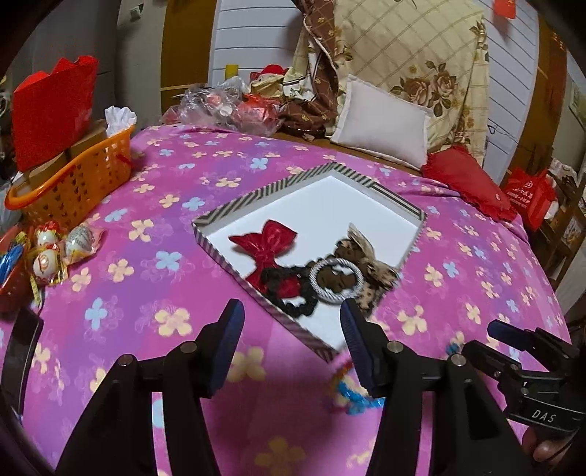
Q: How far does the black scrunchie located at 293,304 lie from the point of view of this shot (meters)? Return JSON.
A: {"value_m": 0.24}
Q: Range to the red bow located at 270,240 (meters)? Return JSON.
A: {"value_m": 0.28}
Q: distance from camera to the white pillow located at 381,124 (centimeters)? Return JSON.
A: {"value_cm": 74}
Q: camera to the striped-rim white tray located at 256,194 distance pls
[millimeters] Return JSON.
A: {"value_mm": 326}
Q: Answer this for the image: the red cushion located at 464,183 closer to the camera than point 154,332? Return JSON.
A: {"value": false}
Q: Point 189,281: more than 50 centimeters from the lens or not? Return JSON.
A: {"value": false}
